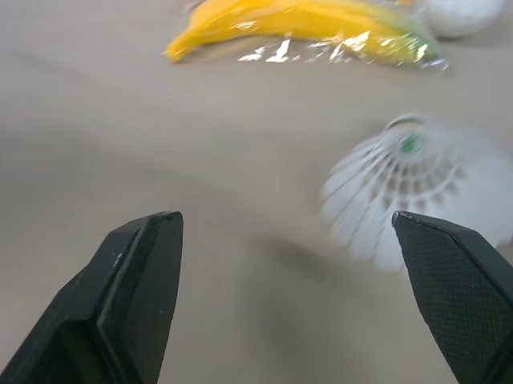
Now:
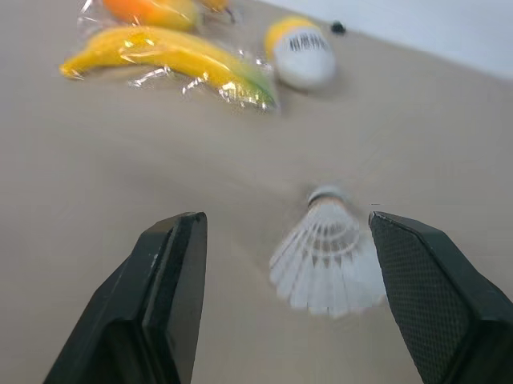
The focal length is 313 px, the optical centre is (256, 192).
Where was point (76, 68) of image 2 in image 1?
[181, 49]
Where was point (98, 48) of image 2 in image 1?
[203, 21]
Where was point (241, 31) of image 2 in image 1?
out of view
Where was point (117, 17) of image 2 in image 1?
out of view
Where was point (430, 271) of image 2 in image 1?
on the gripper
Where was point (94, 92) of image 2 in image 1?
[208, 72]
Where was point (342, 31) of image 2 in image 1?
out of view
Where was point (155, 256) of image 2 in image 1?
on the gripper
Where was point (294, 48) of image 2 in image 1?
out of view
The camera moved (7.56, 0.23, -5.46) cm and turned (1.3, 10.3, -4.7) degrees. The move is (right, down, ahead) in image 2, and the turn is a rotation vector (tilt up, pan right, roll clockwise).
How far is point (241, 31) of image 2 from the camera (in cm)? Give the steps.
In image 1: out of view, so can't triangulate
Estimated depth: about 40.8 cm
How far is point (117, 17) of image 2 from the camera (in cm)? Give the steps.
In image 1: out of view, so can't triangulate
Estimated depth: about 36.3 cm
